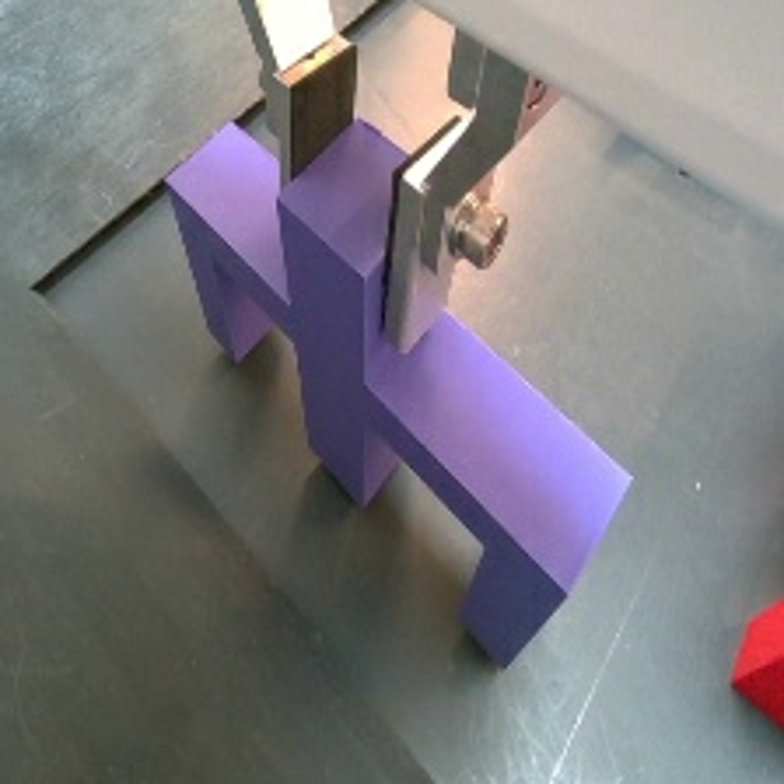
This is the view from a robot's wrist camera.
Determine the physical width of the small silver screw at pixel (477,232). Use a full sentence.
The small silver screw at pixel (477,232) measures 1.2 centimeters across.
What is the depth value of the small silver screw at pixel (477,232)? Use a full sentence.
The depth of the small silver screw at pixel (477,232) is 11.7 centimeters.
